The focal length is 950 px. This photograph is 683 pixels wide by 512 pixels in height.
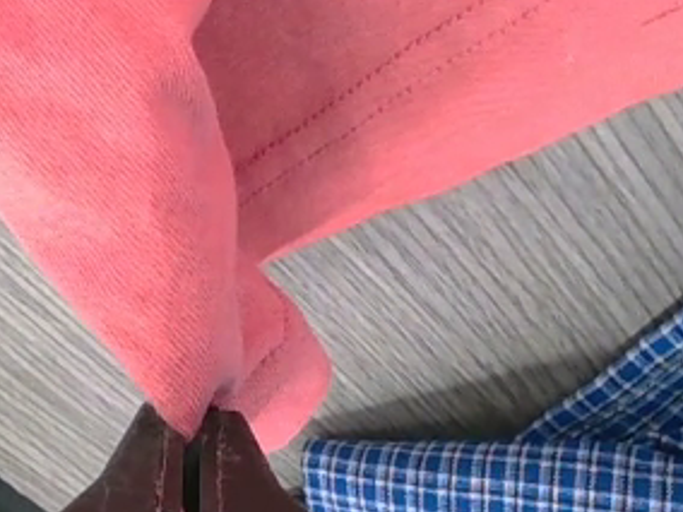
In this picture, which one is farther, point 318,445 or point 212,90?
point 318,445

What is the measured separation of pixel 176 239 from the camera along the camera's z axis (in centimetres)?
13.2

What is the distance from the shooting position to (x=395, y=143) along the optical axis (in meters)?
0.177

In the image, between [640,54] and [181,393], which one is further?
[640,54]

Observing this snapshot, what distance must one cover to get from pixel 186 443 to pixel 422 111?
0.269ft

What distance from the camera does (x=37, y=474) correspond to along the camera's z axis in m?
0.240

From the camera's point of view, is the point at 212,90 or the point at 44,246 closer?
the point at 44,246

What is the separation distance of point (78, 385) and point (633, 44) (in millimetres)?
141

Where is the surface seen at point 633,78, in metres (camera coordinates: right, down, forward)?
(0.050, -0.031, 0.174)

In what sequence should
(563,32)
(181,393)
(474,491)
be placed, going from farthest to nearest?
(474,491), (563,32), (181,393)

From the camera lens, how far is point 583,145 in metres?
0.186

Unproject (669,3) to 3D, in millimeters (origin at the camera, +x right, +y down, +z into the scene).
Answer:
(54, -42, 167)

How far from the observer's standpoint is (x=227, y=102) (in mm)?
172

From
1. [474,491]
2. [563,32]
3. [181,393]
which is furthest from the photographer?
[474,491]

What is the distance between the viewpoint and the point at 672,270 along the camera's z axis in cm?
20.3

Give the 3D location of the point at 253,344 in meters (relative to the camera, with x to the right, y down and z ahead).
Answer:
(-0.015, 0.015, 0.163)

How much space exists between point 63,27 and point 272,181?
0.056 meters

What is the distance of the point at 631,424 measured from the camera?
22.0 centimetres

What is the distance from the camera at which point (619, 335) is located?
0.698ft

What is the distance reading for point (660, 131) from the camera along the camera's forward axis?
0.605ft

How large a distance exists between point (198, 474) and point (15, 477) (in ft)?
0.504

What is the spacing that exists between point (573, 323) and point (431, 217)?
0.042 m

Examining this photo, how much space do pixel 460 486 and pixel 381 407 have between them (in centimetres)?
2.8
